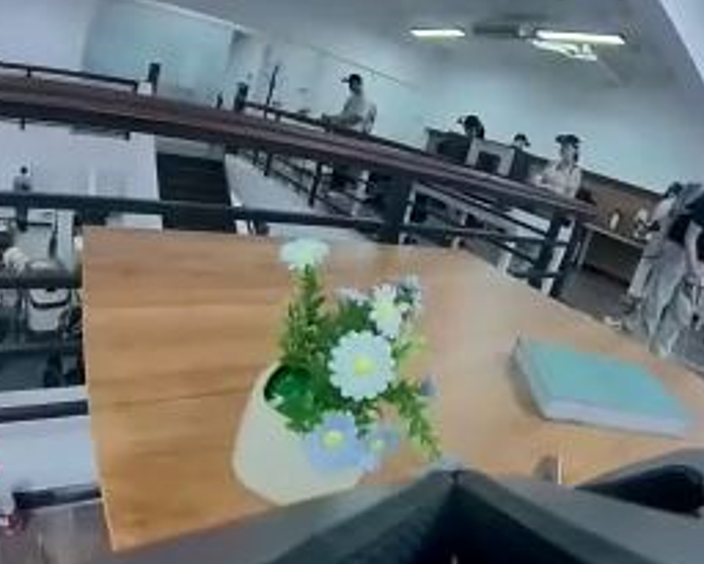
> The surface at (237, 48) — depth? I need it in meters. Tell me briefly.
Roughly 5.94 meters.
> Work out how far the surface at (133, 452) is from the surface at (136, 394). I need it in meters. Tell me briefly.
Straight line: 0.07 meters.
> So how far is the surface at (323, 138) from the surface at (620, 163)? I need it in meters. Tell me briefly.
About 4.83 meters.
